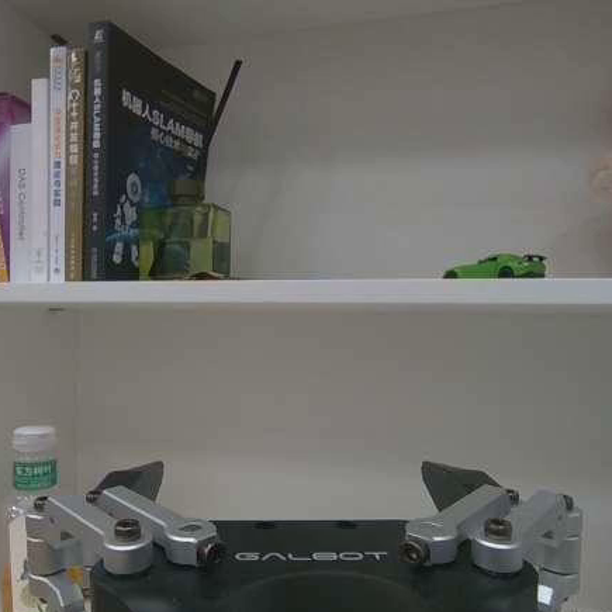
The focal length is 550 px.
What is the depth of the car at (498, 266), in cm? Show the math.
Actual size ≈ 7.5 cm
Opposite edges: (450, 267), (547, 265)
Apparent size = √((547 − 450)² + (267 − 265)²) = 97 px
Distance = focal length × actual size ÷ apparent size = 550 × 7.5 ÷ 97 = 42.5 cm
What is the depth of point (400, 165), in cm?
63.4
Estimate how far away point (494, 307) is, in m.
0.428
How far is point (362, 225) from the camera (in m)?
0.649
